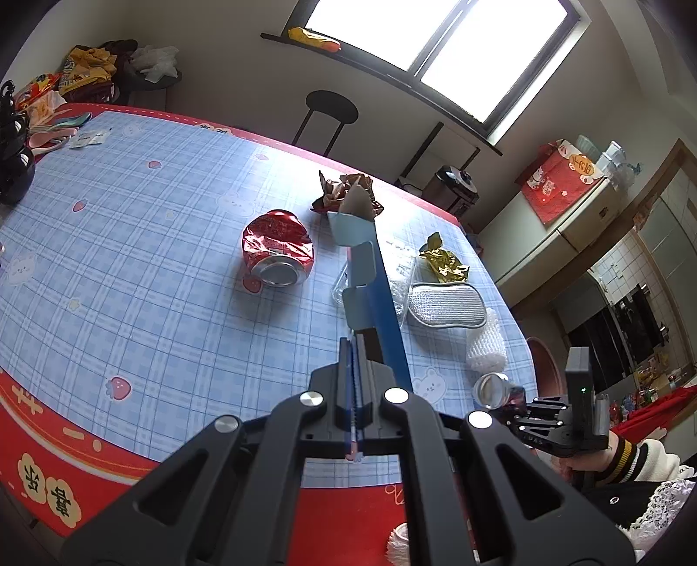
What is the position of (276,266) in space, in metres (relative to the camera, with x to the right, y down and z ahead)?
(-0.082, -0.015, 0.295)

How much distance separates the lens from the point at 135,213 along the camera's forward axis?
0.940ft

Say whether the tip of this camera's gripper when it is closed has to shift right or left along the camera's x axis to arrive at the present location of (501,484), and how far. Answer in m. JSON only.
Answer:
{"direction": "right", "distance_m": 0.035}

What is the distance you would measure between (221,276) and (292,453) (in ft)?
0.962

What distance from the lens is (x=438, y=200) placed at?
4.347 feet

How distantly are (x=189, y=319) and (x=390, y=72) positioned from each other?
1472 millimetres

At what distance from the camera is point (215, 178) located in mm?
398

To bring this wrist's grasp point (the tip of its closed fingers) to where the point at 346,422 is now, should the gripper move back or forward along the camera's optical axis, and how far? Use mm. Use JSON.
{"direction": "back", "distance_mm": 59}

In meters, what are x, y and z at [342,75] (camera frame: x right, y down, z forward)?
(-0.032, -0.967, 1.002)

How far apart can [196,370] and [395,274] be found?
11.81 inches

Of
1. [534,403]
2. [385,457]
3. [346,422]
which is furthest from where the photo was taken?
[534,403]

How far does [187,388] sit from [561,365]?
324.5 centimetres

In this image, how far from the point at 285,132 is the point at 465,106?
1133 millimetres

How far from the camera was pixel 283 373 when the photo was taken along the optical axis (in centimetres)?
27.4

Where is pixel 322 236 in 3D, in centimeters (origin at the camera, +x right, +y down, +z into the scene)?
(-4.3, -7.0, 43.2)

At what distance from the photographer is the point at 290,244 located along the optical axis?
34.9 cm

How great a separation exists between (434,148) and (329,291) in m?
1.416

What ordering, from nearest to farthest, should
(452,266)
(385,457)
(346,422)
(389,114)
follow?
(346,422), (385,457), (452,266), (389,114)

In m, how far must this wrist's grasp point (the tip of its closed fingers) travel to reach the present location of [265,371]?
0.174

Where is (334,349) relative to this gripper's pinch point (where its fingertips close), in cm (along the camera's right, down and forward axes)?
(-1.7, 5.1, 19.2)

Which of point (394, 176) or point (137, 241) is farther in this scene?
point (394, 176)

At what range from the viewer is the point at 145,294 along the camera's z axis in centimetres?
24.2

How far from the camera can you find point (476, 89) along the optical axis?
3.986 feet

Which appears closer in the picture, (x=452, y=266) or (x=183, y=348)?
(x=183, y=348)

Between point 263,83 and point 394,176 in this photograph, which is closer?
point 263,83

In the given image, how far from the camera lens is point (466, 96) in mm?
1271

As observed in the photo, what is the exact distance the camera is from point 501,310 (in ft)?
1.707
